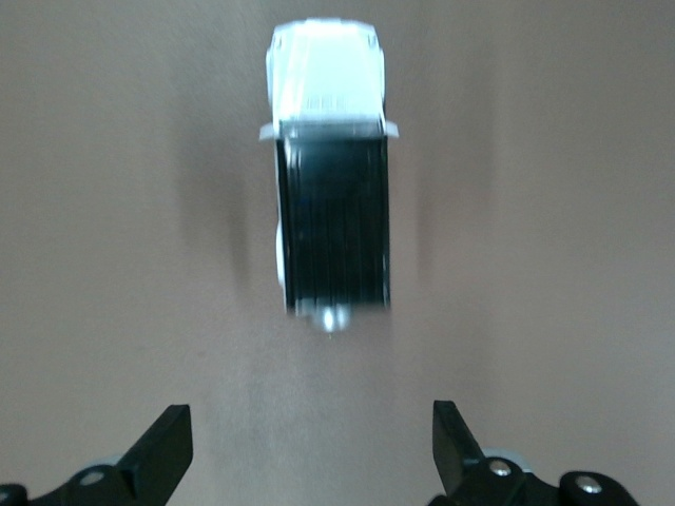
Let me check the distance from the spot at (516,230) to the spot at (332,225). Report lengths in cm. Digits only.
11.4

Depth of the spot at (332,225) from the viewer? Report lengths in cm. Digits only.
15.3

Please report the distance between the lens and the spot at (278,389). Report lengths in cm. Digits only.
21.9

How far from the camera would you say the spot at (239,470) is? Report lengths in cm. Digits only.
22.6

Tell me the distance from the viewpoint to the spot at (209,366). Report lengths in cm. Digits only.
21.4

